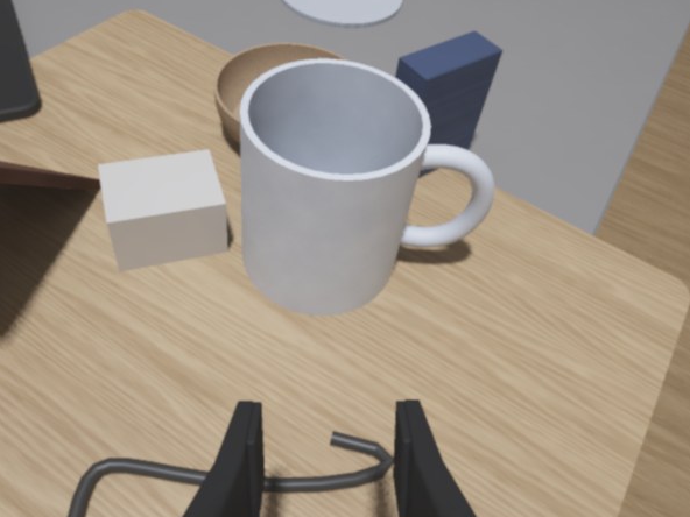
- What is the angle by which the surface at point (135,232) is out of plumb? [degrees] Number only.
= 0
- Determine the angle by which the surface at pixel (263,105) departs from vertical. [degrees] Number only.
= 0
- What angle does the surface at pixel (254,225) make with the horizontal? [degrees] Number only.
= 90
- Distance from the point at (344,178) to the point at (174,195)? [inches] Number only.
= 3.8
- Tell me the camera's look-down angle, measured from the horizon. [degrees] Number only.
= 50
